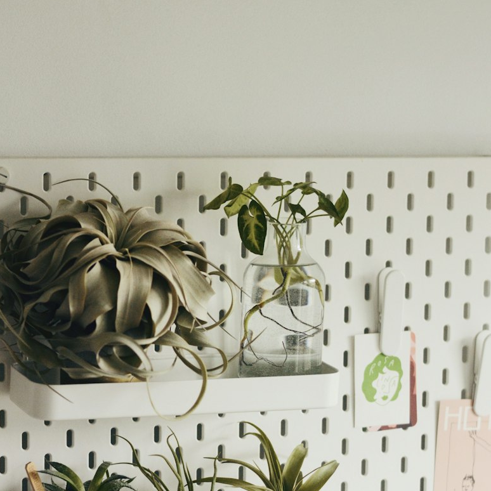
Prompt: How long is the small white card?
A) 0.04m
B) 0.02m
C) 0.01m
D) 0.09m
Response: D

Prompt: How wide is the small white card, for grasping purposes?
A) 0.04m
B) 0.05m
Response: B

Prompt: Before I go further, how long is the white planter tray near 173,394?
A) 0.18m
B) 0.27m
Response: B

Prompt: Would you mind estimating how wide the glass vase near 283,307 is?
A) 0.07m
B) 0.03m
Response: A

